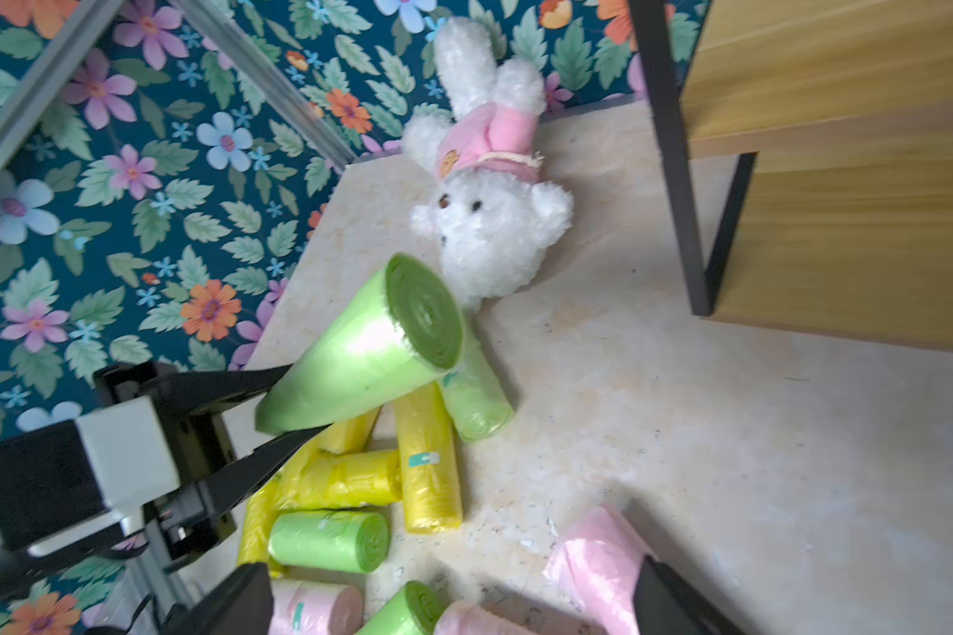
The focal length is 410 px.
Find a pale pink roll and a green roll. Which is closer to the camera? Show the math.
Pale pink roll: at (315, 621), depth: about 35.7 cm
Green roll: at (392, 343), depth: about 15.1 cm
Compare the depths: 15.1 < 35.7
Closer: green roll
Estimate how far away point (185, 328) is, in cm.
70.4
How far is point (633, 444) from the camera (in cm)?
31.0
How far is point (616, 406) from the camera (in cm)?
32.8
